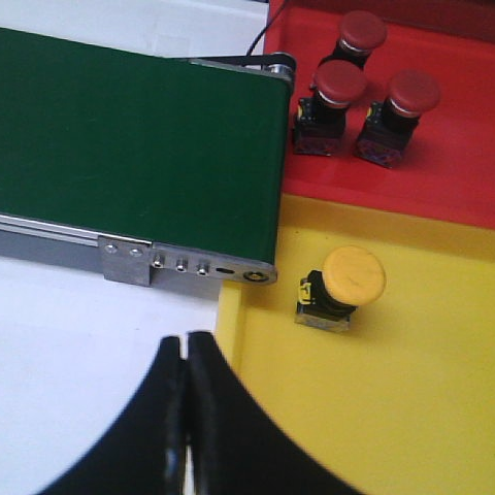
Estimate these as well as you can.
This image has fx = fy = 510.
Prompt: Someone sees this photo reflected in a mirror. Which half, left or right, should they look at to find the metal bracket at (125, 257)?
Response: Right

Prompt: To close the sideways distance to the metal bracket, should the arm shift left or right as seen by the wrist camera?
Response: Left

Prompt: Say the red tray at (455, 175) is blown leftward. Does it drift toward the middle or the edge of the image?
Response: The middle

